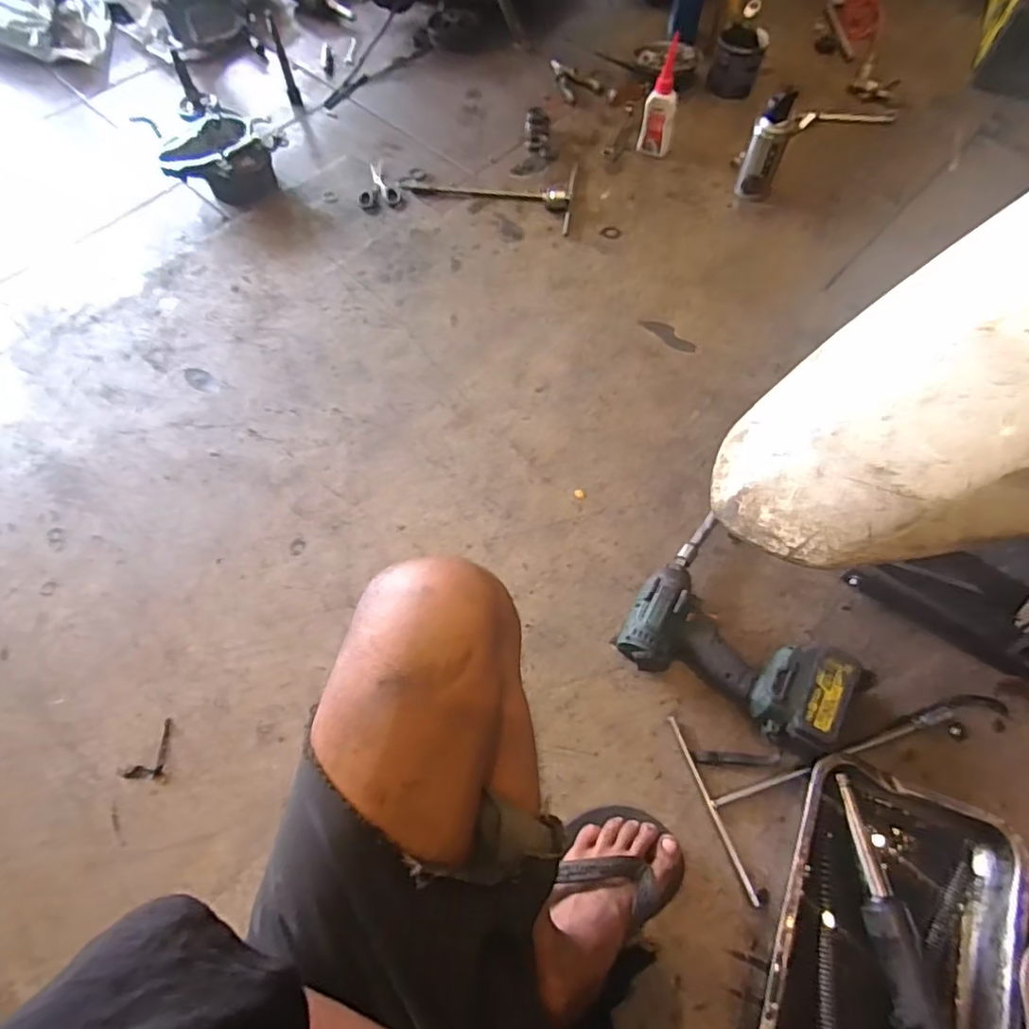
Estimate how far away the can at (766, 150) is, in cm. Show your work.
Opposite edges: (793, 87), (742, 198)
Real size parallel to the image plane ≈ 21.6 cm
Size in pixels = √((793 - 742)² + (198 - 87)²) = 122 px
Focal length ≈ 590 px
Depth = focal length × real size / size in pixels = 590 × 21.6 / 122 = 104.5 cm
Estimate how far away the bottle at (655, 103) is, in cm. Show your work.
Opposite edges: (676, 33), (652, 156)
Real size parallel to the image plane ≈ 23.1 cm
Size in pixels = √((676 - 652)² + (156 - 33)²) = 125 px
Depth = focal length × real size / size in pixels = 590 × 23.1 / 125 = 109.0 cm
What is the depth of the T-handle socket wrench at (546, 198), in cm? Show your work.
Opposite edges: (400, 188), (578, 172)
Real size parallel to the image plane ≈ 33.0 cm
Size in pixels = √((578 - 400)² + (188 - 172)²) = 179 px
Depth = focal length × real size / size in pixels = 590 × 33.0 / 179 = 108.8 cm
